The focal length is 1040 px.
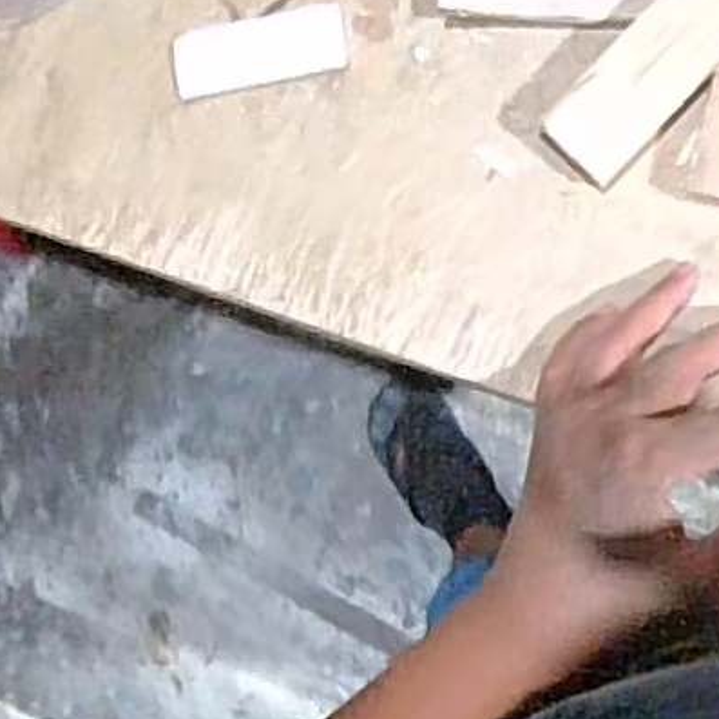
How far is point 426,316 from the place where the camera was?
1.419 ft

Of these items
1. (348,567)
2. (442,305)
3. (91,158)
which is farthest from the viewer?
(348,567)

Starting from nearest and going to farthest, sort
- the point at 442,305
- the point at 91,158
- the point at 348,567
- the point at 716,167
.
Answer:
the point at 716,167 → the point at 442,305 → the point at 91,158 → the point at 348,567

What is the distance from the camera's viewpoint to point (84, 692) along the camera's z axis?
1245 millimetres

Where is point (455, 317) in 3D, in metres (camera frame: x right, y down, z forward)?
(0.040, -0.017, 0.430)

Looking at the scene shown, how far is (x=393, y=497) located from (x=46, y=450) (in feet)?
1.392

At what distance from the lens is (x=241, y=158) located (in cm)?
46.0

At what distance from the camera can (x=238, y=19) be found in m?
0.460

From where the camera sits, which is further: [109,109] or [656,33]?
[109,109]

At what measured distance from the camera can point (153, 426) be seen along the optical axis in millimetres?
1264

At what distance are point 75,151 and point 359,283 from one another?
0.478 feet

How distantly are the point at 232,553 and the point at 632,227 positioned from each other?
90.0cm

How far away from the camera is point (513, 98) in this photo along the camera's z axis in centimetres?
43.3

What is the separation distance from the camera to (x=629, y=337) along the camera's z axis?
39.0cm

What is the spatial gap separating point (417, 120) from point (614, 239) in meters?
0.099

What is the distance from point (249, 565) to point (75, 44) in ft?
2.742

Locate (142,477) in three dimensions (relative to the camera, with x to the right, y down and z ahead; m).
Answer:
(-0.252, 0.138, 1.264)

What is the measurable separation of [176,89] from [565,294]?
0.637 ft

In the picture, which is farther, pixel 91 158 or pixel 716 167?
pixel 91 158

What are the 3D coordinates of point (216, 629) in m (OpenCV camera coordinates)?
(-0.161, 0.309, 1.230)

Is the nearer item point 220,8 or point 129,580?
point 220,8

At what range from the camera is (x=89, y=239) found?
18.44 inches

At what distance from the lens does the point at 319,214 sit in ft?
1.466
